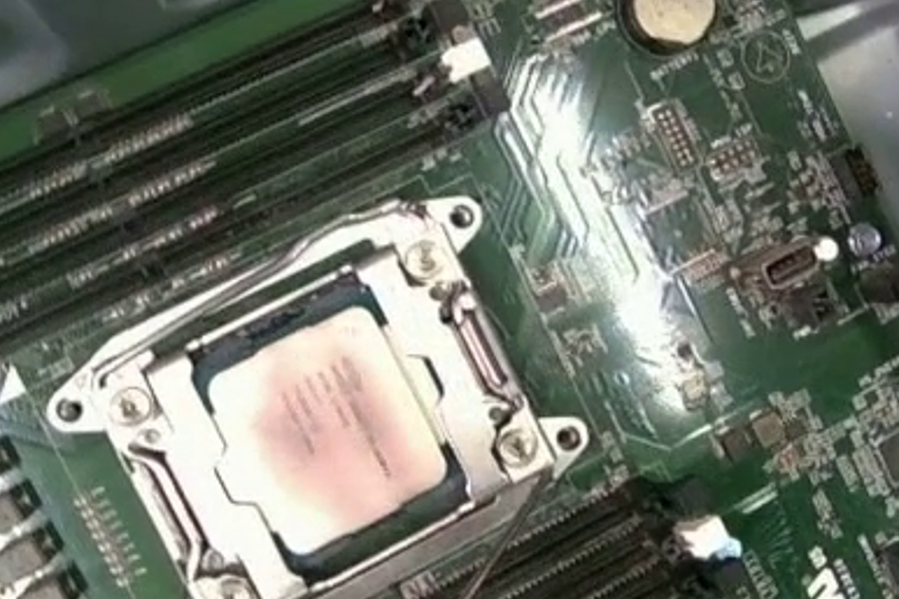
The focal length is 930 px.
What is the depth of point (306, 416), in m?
0.20
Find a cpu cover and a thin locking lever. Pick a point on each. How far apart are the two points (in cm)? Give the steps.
Cpu cover: at (462, 341), depth ≈ 20.3 cm
Thin locking lever: at (499, 558), depth ≈ 20.7 cm
Offset across the image ≈ 4.9 cm
Depth offset = 20.7 - 20.3 = 0.4 cm
Total distance = √(offset across the image² + depth offset²) = √(4.9² + 0.4²) = 4.9 cm
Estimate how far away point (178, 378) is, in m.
0.19
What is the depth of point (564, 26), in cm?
21.3
